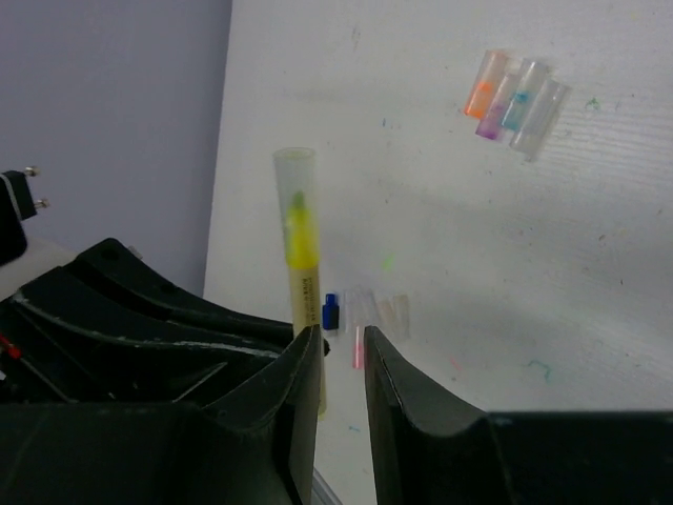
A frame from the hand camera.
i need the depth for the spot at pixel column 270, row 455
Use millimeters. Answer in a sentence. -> The distance between the lens and the spot at pixel column 270, row 455 is 63mm.
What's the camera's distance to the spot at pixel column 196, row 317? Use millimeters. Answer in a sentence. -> The distance between the lens and the spot at pixel column 196, row 317 is 178mm.
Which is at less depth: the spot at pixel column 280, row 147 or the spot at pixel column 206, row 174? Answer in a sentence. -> Out of the spot at pixel column 280, row 147 and the spot at pixel column 206, row 174, closest to the camera is the spot at pixel column 280, row 147.
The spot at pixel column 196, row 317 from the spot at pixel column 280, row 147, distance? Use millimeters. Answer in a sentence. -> Going straight from the spot at pixel column 196, row 317 to the spot at pixel column 280, row 147 covers 325mm.
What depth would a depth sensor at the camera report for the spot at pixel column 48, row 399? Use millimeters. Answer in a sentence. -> The range from the camera to the spot at pixel column 48, row 399 is 167mm.
